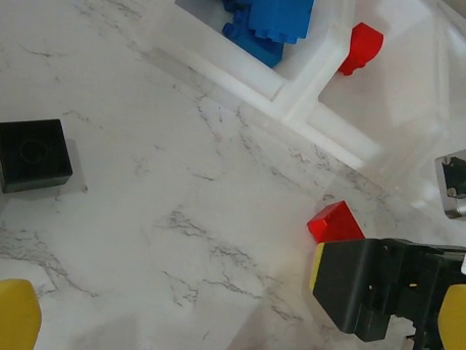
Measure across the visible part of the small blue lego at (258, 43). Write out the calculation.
Actual size ≈ 4.7 cm
Endpoints: (234, 19), (277, 62)
Apparent size = √((277 − 234)² + (62 − 19)²) = 61 px
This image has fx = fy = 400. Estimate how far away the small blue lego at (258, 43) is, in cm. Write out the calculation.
Distance = focal length × actual size / apparent size = 400 × 4.7 / 61 = 30.8 cm
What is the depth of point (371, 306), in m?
0.233
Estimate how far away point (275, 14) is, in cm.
27.3
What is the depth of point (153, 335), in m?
0.230
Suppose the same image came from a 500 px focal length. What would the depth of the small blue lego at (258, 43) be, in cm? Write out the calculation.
Distance = focal length × actual size / apparent size = 500 × 4.7 / 61 = 38.5 cm
